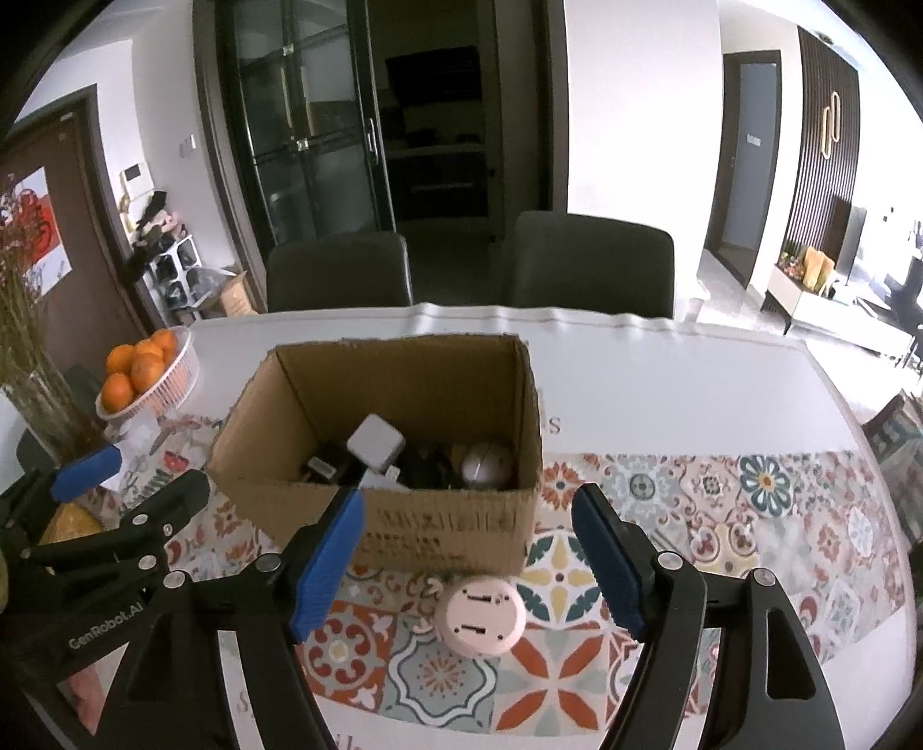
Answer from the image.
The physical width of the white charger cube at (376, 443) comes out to 4.7 cm.
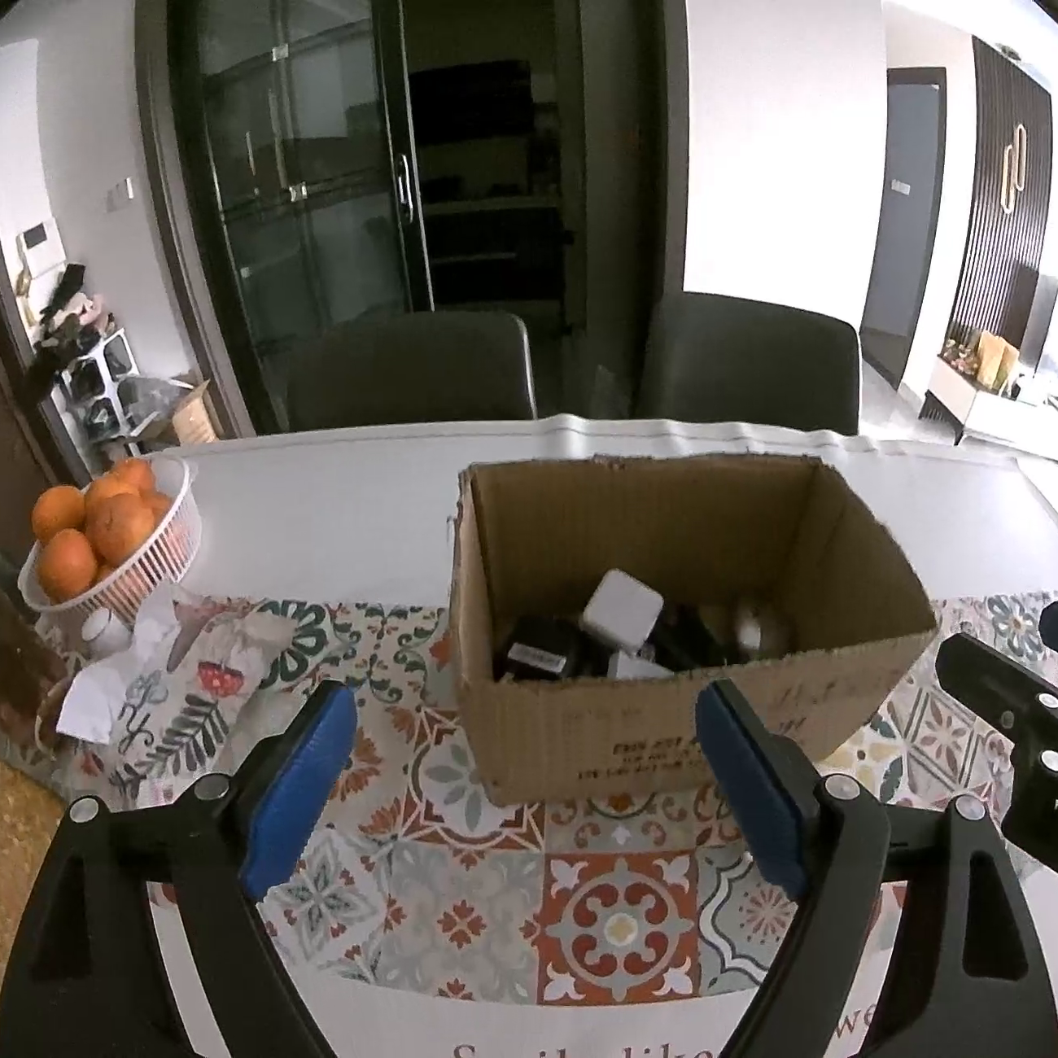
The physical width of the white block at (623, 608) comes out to 4.4 cm.
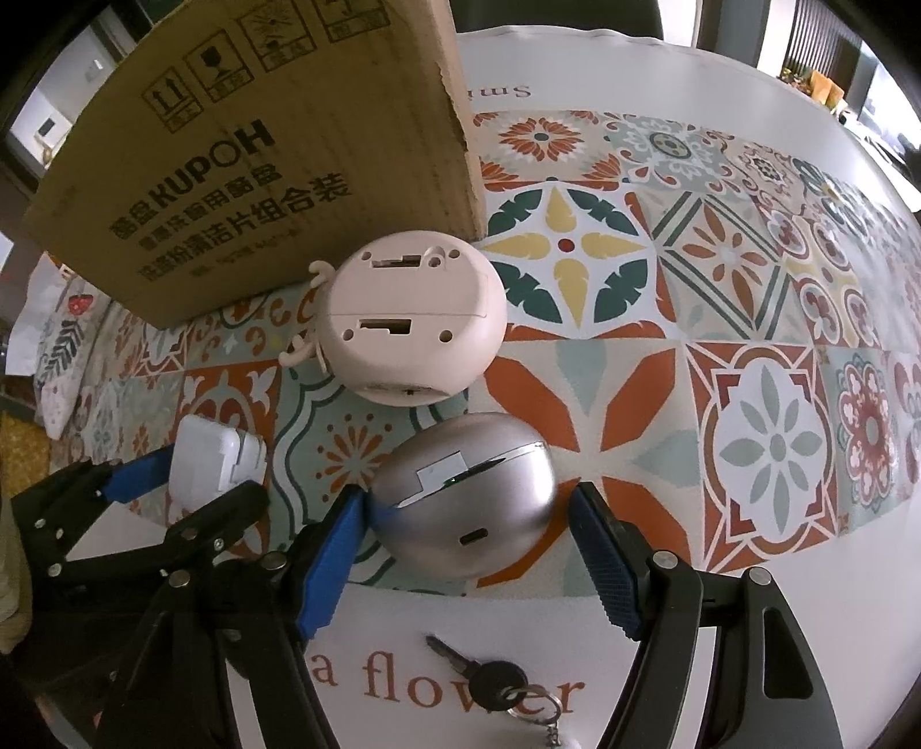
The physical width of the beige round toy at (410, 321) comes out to 6.7 cm.
